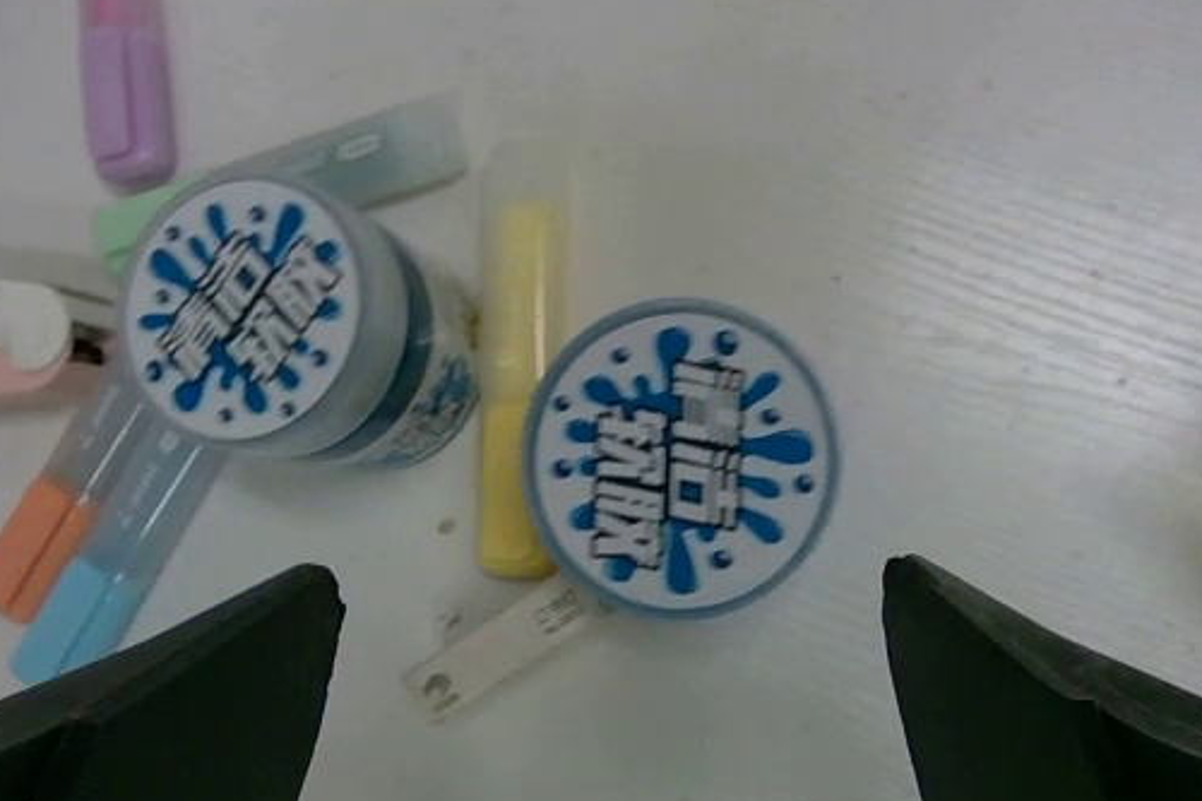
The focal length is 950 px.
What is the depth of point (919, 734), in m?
0.131
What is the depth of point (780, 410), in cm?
18.3
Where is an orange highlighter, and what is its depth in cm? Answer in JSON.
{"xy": [51, 520], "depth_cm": 27.7}
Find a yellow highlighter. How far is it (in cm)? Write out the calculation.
Pixel: (522, 203)
Edges: (516, 575), (527, 143)
Span in the image = sqrt((527 - 516)**2 + (575 - 143)**2) = 432 px
Real span ~ 12.1 cm
Distance = focal length * real span / span in the image = 950 * 12.1 / 432 = 26.6 cm
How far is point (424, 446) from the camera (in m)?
0.259
